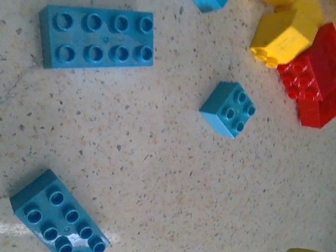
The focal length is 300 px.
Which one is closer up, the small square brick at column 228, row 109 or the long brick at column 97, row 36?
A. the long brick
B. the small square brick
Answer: A
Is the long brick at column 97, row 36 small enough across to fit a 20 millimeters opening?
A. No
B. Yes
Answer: A
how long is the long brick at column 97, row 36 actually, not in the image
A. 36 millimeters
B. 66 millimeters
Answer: B
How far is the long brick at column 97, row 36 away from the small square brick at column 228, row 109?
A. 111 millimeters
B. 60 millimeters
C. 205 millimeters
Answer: A
